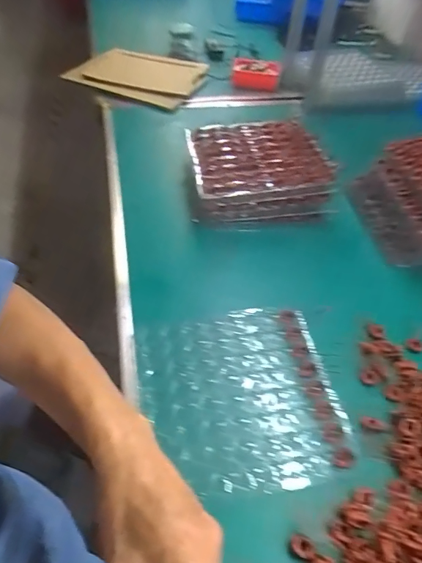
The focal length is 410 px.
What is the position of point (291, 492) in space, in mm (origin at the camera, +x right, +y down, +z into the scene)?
(103, 268, 526)

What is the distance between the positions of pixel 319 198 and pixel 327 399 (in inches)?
16.95

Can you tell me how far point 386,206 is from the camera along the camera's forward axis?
2.941 feet

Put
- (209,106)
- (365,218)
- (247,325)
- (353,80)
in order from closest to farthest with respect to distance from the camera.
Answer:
(247,325) → (365,218) → (209,106) → (353,80)

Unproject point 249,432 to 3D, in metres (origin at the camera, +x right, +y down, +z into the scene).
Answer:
(0.054, 0.210, 0.576)

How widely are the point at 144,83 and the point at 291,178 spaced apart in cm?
69.2

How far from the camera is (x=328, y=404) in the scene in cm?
61.0

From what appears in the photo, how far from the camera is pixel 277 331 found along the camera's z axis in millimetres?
690

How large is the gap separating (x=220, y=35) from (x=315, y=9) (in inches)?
20.68

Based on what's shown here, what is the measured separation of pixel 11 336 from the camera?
34.0 centimetres

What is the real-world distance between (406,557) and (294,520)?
127 mm

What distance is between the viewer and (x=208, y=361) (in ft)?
2.096

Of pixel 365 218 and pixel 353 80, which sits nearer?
pixel 365 218

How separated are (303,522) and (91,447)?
346 millimetres

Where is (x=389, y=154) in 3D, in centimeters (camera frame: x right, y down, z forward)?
(39.5, -28.1, 91.3)

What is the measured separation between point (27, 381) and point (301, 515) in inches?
14.83

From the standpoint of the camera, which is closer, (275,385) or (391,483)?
(391,483)

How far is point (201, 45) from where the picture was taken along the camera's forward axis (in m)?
1.340

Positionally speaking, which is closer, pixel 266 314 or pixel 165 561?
pixel 165 561

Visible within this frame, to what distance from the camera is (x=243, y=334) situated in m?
0.681

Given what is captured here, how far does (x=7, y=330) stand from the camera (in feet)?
1.124

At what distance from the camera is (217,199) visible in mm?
838

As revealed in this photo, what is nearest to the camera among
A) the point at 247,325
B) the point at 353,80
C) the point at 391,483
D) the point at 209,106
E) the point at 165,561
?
the point at 165,561
